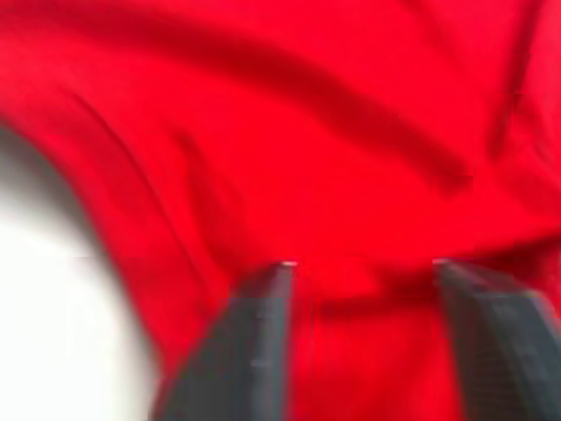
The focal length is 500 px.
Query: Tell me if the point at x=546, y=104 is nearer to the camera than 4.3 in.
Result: Nope
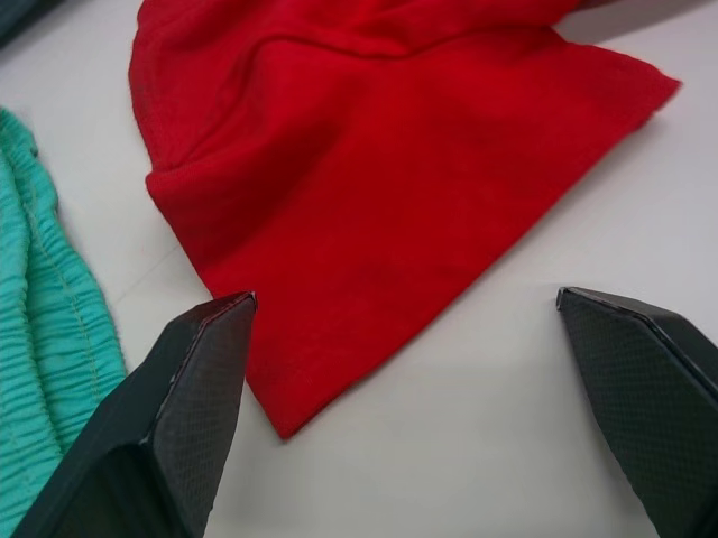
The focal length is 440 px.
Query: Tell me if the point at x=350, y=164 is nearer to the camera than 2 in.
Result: Nope
